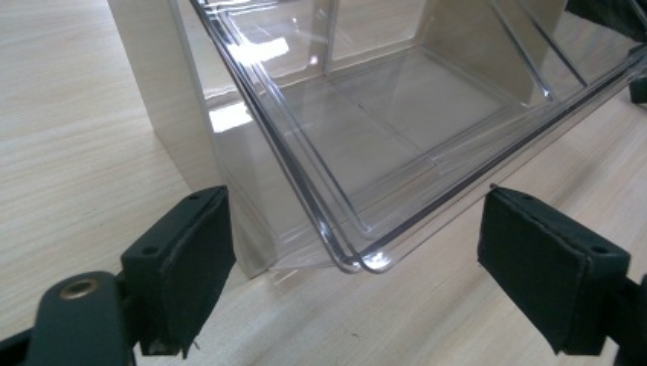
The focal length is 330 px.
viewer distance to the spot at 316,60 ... 27 centimeters
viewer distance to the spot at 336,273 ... 16 centimeters
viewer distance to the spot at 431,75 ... 29 centimeters
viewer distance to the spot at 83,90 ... 23 centimeters
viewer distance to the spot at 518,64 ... 27 centimeters
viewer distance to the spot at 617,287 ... 6 centimeters
